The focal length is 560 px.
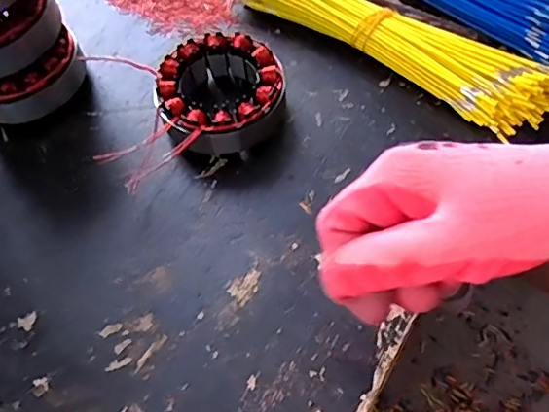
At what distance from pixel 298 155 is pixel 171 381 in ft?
0.551

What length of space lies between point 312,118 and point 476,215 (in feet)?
0.668

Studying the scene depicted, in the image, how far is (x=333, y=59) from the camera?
0.427 m

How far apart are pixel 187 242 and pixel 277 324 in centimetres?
8.0

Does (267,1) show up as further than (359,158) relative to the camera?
Yes

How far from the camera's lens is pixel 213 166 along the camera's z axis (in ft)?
1.254

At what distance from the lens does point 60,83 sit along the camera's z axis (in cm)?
41.6

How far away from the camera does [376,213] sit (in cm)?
23.6

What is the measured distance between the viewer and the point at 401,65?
1.314 feet

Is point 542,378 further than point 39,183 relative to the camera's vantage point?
Yes

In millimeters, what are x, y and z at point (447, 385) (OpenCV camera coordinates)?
(258, 268, 834)

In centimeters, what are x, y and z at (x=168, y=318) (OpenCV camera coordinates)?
(-6.2, 6.6, 32.6)

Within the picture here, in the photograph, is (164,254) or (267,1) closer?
(164,254)

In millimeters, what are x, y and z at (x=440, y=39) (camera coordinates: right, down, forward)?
(120, -120, 403)

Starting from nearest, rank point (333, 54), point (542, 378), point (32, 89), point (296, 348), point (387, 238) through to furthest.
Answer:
point (387, 238)
point (296, 348)
point (32, 89)
point (333, 54)
point (542, 378)

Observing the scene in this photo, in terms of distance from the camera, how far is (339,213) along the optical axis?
0.242 m

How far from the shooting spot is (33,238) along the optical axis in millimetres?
359

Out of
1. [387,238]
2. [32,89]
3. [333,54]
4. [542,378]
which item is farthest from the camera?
[542,378]

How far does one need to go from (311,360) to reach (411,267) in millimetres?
110

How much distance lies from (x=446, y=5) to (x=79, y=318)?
353 millimetres

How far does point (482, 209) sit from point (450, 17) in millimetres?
280

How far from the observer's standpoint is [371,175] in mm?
237

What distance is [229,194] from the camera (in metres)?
0.371
